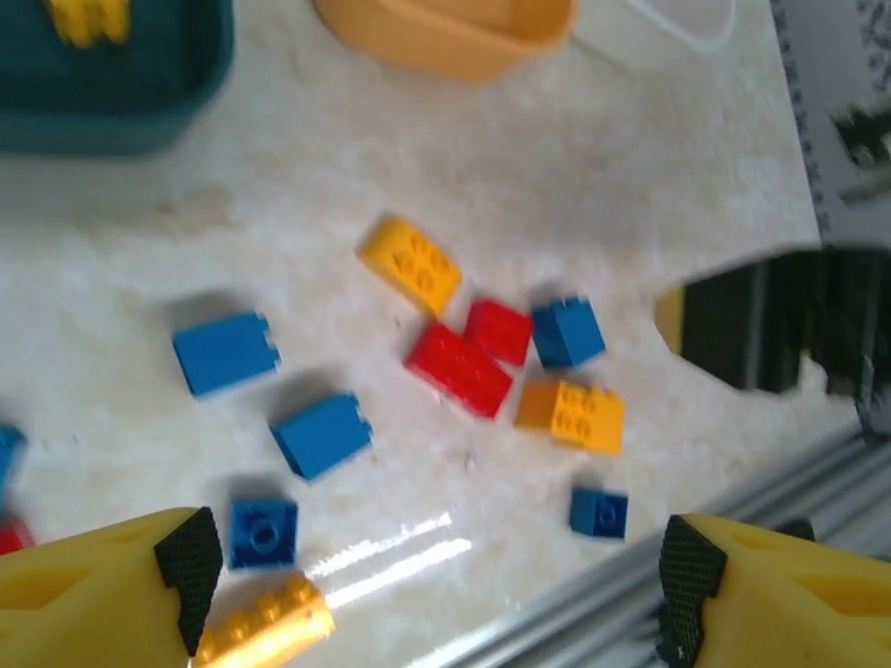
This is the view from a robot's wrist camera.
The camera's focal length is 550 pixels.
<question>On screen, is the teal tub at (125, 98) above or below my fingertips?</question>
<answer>above</answer>
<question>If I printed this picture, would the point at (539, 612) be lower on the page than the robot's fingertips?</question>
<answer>yes</answer>
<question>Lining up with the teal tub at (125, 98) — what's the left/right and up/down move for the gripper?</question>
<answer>15.9 cm left / 6.1 cm up</answer>
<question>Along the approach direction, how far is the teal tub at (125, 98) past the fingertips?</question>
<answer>22.8 cm</answer>
